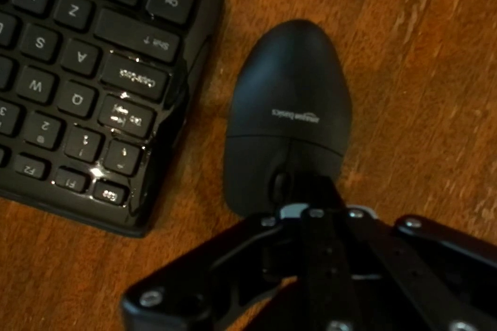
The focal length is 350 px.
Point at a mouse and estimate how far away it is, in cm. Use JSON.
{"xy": [289, 91], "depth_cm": 15.7}
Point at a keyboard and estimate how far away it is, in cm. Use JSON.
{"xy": [41, 85], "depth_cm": 15.8}
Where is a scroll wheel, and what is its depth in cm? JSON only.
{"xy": [281, 186], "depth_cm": 16.6}
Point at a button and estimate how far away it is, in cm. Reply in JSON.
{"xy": [314, 158], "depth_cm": 16.3}
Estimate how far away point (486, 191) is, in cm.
20.2
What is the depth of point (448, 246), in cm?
10.7
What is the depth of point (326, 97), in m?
0.160
